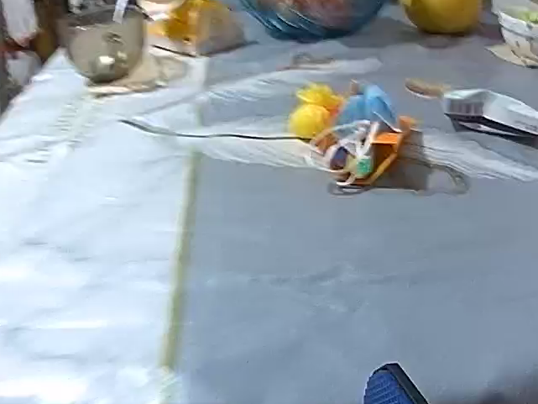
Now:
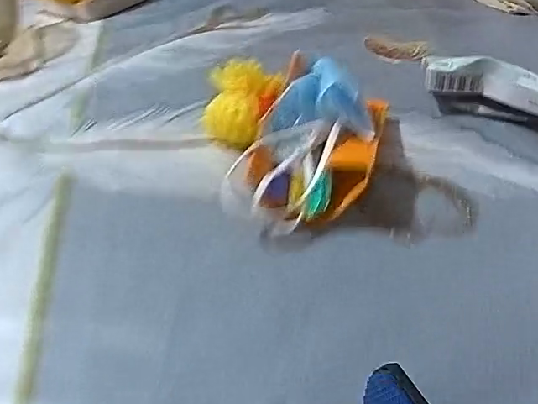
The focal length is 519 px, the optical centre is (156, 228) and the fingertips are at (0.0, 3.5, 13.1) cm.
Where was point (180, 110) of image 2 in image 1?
[272, 118]
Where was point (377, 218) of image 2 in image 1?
[402, 183]
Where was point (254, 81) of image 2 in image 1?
[325, 98]
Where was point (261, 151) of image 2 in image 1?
[328, 135]
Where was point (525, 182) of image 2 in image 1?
[508, 172]
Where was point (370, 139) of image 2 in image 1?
[398, 131]
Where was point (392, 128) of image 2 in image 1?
[417, 135]
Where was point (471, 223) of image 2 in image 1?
[465, 191]
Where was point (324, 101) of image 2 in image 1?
[370, 109]
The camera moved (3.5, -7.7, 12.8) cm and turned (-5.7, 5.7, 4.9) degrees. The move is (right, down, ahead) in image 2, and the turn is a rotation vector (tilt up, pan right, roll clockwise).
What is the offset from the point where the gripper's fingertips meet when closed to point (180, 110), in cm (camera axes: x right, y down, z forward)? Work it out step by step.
Same point in image 1: (272, 118)
Lens distortion: too large to triangulate
Estimated depth ≈ 32.7 cm
Right of the camera ≈ 1.5 cm
Down from the camera ≈ -7.6 cm
From the fingertips = (right, down, depth) - fingertips = (1.5, -7.6, 32.7) - (0.0, 3.5, 13.1) = (1.5, -11.1, 19.6) cm
Between the fingers? no
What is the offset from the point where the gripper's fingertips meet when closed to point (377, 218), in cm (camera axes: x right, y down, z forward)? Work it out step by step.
Same point in image 1: (402, 183)
Lens distortion: too large to triangulate
Estimated depth ≈ 22.8 cm
Right of the camera ≈ 10.4 cm
Down from the camera ≈ -0.4 cm
From the fingertips = (right, down, depth) - fingertips = (10.4, -0.4, 22.8) - (0.0, 3.5, 13.1) = (10.4, -3.9, 9.7) cm
Between the fingers? no
